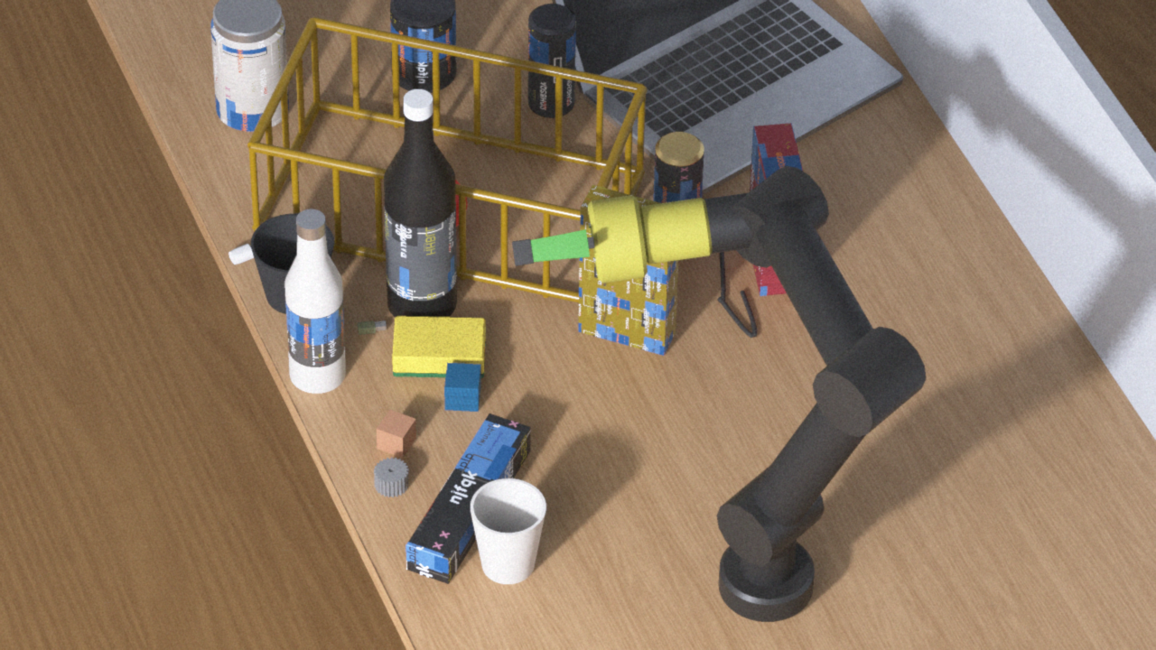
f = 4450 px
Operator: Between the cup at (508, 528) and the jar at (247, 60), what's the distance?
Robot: ~0.68 meters
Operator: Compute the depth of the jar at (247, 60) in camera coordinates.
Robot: ~4.92 meters
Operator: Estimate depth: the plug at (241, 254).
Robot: ~4.86 meters
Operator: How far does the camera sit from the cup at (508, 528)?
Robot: ~4.57 meters
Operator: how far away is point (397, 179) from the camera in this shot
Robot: ~4.67 meters
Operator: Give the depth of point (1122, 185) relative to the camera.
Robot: ~4.60 meters
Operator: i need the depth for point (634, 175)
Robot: ~4.95 meters
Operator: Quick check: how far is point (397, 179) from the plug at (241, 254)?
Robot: ~0.27 meters
